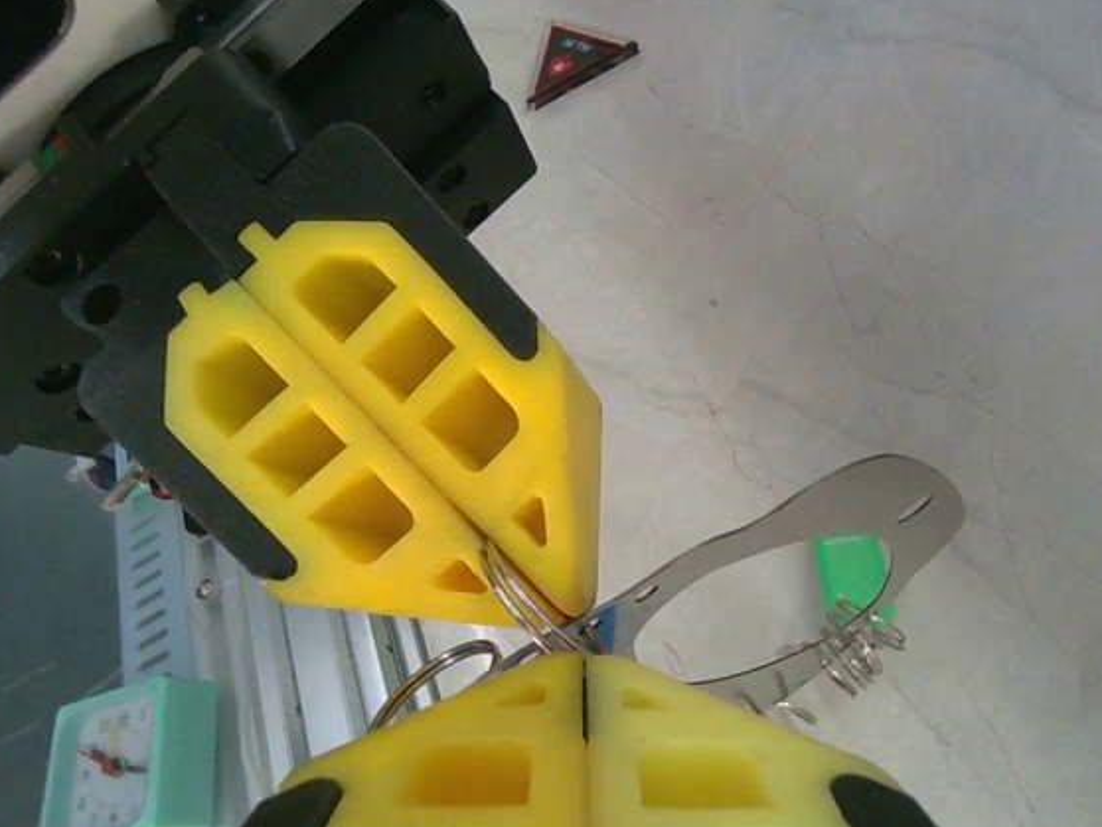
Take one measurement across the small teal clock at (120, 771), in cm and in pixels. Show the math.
True span ≈ 6.8 cm
Opposite edges: (47, 768), (213, 775)
Apparent span = √((213 - 47)² + (775 - 768)²) = 166 px
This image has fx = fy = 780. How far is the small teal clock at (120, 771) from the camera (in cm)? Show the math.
Distance from the camera = focal length × true span / apparent span = 780 × 6.8 / 166 = 32.0 cm
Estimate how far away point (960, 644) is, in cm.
25.6
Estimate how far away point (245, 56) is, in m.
0.113
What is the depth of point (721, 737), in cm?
7.0
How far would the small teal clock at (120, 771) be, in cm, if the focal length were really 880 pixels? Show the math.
Distance from the camera = focal length × true span / apparent span = 880 × 6.8 / 166 = 36.0 cm
